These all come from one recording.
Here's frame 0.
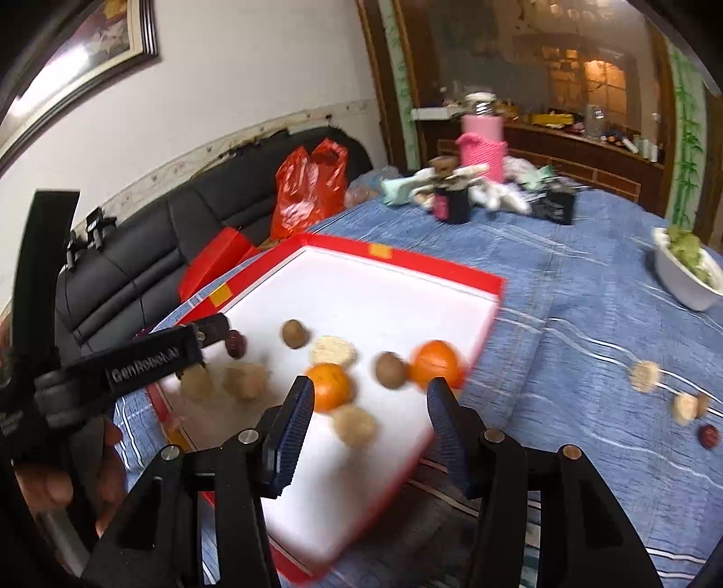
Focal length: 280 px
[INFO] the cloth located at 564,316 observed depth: 203 millimeters
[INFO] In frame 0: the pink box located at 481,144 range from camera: 371 millimeters
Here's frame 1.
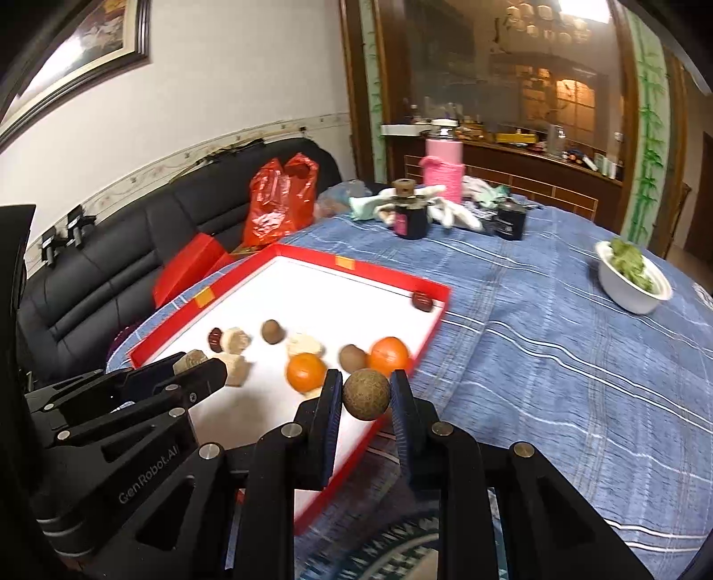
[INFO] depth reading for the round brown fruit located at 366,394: 109 millimeters
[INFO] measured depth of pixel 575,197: 806 millimeters
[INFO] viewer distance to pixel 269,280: 353 millimeters
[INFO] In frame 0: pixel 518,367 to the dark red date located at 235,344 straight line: 232 millimeters
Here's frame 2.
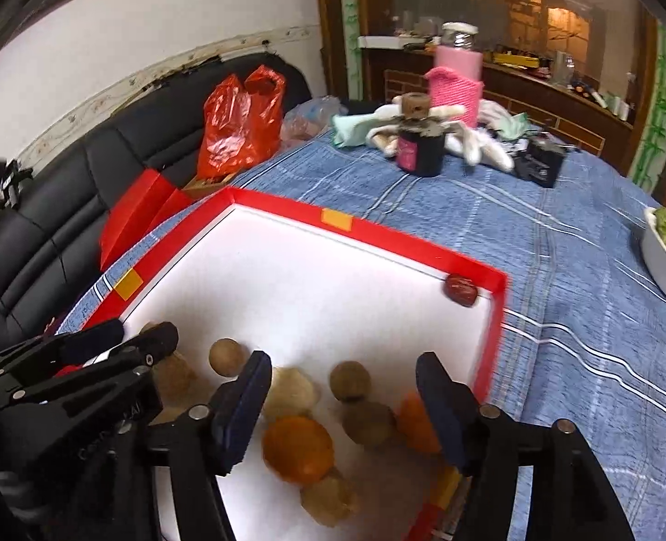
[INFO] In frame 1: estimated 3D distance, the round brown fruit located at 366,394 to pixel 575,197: 1212 millimeters
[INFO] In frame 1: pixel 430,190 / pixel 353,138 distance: 1402 millimeters
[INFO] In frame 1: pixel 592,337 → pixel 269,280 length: 409 millimeters
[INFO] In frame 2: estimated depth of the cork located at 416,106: 246 millimeters
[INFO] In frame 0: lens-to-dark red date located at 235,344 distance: 224 millimeters
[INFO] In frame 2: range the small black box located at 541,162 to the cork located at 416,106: 182 millimeters
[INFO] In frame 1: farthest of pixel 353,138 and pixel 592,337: pixel 353,138
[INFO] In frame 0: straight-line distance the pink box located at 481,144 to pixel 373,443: 451 millimeters
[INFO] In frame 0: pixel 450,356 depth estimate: 162 millimeters
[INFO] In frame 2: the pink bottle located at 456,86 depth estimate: 300 millimeters
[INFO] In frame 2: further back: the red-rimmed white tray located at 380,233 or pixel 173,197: pixel 173,197
